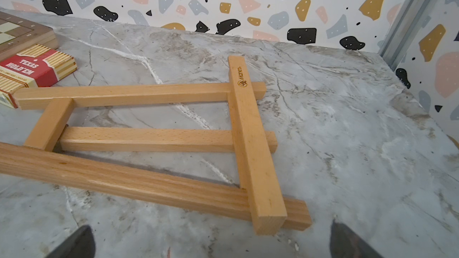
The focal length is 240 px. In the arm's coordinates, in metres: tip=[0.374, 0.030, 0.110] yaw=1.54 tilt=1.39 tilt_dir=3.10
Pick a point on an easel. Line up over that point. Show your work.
Easel: pixel (150, 140)
Going straight down, the gripper lands: below the picture
Offset right in the picture ≈ -0.059 m
Offset up in the picture ≈ 0.122 m
Picture right, in the arm's axes = (cos(yaw), sin(yaw)) = (cos(1.54), sin(1.54)) = (0.031, 1.000)
Picture up, in the arm's axes = (-sin(yaw), cos(yaw)) = (-1.000, 0.031)
Move = offset right · picture right + offset up · picture up = -0.059 · (0.031, 1.000) + 0.122 · (-1.000, 0.031) = (-0.124, -0.055) m
Target = tip + move = (0.374, 0.030) + (-0.124, -0.055) = (0.250, -0.025) m
Length of the move = √((-0.124)² + (-0.055)²) = 0.136 m
Lined up already (within 0.02 m)? 0.136 ≥ 0.02, so no
